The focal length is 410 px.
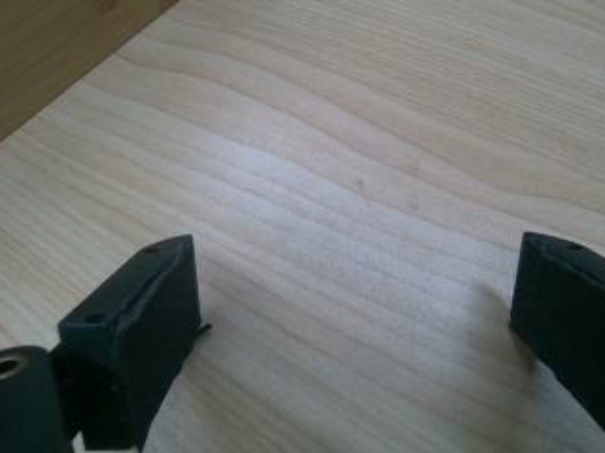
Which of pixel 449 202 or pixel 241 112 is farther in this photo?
pixel 241 112

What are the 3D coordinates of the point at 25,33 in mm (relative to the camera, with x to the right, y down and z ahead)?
(-82, -58, 125)

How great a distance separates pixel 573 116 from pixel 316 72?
0.087m

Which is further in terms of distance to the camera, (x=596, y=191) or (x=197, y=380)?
(x=596, y=191)

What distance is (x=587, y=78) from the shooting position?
0.139 metres

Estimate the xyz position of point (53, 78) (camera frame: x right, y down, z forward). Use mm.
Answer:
(-82, -49, 138)

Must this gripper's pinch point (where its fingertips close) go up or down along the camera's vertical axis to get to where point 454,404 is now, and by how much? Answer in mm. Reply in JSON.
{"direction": "down", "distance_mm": 34}

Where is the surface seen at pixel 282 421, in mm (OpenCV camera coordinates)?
(-4, 43, 91)

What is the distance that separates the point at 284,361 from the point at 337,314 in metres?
0.017

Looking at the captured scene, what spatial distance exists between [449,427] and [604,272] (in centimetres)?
4.7

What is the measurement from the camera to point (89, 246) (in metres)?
0.114

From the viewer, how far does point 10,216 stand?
12.0cm

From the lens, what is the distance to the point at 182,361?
0.079 meters

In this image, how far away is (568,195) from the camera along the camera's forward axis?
0.381 feet

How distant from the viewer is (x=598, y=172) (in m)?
0.120

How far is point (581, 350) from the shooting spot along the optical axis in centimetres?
6.8

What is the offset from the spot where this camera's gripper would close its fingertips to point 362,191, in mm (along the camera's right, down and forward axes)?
(4, -17, 8)

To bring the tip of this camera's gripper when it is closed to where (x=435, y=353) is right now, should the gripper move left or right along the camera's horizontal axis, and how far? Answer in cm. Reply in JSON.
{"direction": "right", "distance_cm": 1.8}

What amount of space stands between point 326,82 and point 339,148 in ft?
0.098

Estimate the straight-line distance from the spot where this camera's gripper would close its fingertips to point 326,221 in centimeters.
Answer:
1.1

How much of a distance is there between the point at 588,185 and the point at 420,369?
7.7 centimetres

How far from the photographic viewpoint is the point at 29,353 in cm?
5.7

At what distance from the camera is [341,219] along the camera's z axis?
11.5 cm

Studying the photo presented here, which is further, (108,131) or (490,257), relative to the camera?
(108,131)

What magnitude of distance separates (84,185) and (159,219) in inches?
1.08
